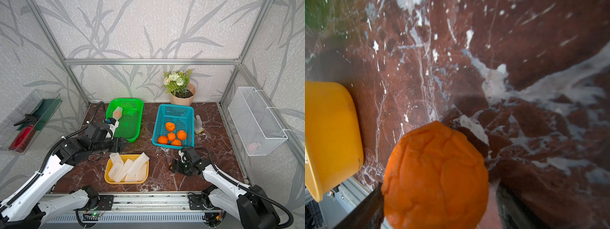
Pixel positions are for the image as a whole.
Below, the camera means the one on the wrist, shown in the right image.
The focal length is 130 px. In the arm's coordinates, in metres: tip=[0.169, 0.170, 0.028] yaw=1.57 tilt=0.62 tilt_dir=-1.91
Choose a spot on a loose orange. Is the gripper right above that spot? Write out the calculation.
Loose orange: pixel (435, 174)
Going straight down, the gripper lands at: (441, 188)
Gap right in the picture ≈ 0.007 m, after correcting for the viewing angle (in raw pixels, the point is left of the landing spot)
Gap up in the picture ≈ 0.026 m
Picture right, in the arm's axes = (cos(yaw), sin(yaw)) = (cos(1.57), sin(1.57)) = (0.001, 1.000)
Picture up, in the arm's axes = (-sin(yaw), cos(yaw)) = (-1.000, 0.001)
Move = gap right × picture right + gap up × picture up = 0.007 × (0.001, 1.000) + 0.026 × (-1.000, 0.001) = (-0.026, 0.007) m
Target = tip + move = (0.169, 0.170) + (-0.026, 0.007) = (0.143, 0.177) m
Length of the move = √((-0.026)² + 0.007²) = 0.027 m
Lined up (within 0.02 m)? 0.027 ≥ 0.02, so no
